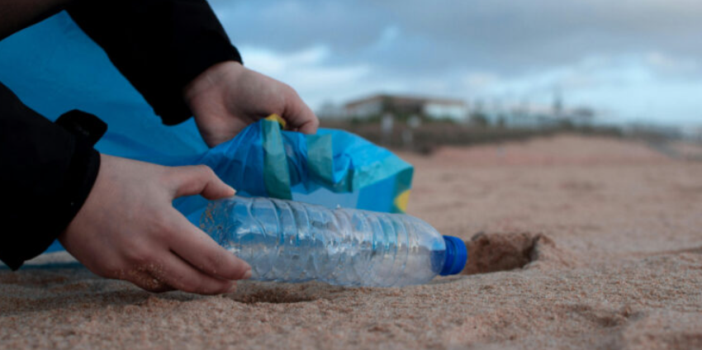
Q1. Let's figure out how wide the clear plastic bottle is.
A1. About 57 millimetres.

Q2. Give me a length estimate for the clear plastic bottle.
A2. About 210 millimetres.

